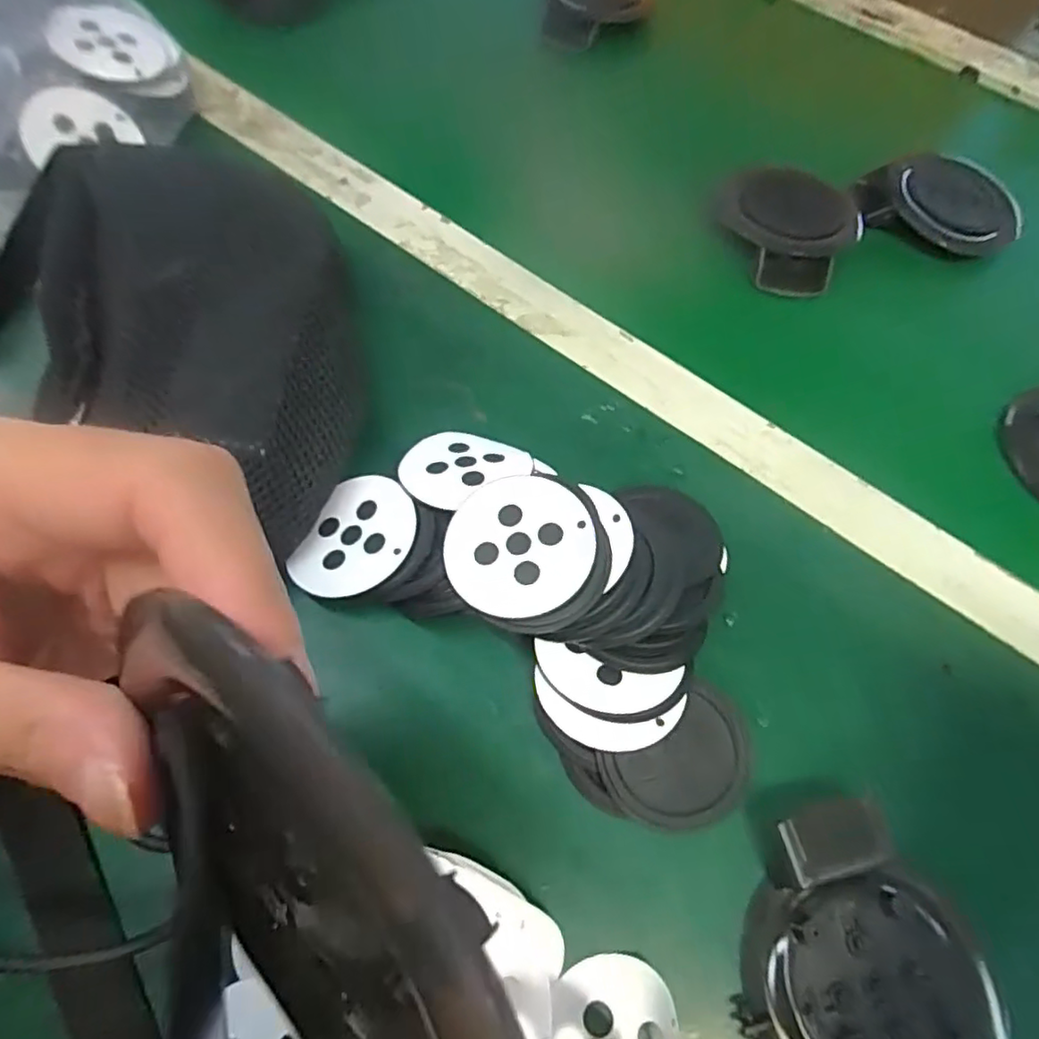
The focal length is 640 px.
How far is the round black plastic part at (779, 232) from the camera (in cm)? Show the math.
Edges: (716, 223), (861, 223)
True size ≈ 9.4 cm
Size in the image = 861 - 716 = 145 px
Distance = focal length · true size / size in the image = 640 · 9.4 / 145 = 41.5 cm
